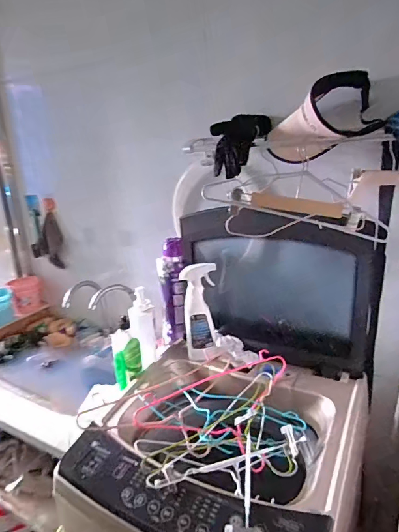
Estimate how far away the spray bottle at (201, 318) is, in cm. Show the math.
Edges: (197, 263), (200, 361)
Physical size: about 26.0 cm
Apparent size = sqrt((200 - 197)^2 + (361 - 263)^2) = 98 px
Focal length: about 370 px
Distance = focal length * physical size / apparent size = 370 * 26.0 / 98 = 98.2 cm
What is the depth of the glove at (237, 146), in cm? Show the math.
Edges: (236, 115), (236, 176)
Physical size: about 15.0 cm
Apparent size = 176 - 115 = 61 px
Distance = focal length * physical size / apparent size = 370 * 15.0 / 61 = 91.0 cm
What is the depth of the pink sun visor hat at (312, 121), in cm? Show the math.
Edges: (266, 140), (369, 95)
Physical size: about 25.0 cm
Apparent size = sqrt((369 - 266)^2 + (140 - 95)^2) = 112 px
Distance = focal length * physical size / apparent size = 370 * 25.0 / 112 = 82.6 cm
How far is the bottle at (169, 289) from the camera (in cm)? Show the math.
Edges: (167, 238), (179, 339)
Physical size: about 31.5 cm
Apparent size = sqrt((179 - 167)^2 + (339 - 238)^2) = 102 px
Distance = focal length * physical size / apparent size = 370 * 31.5 / 102 = 114.3 cm
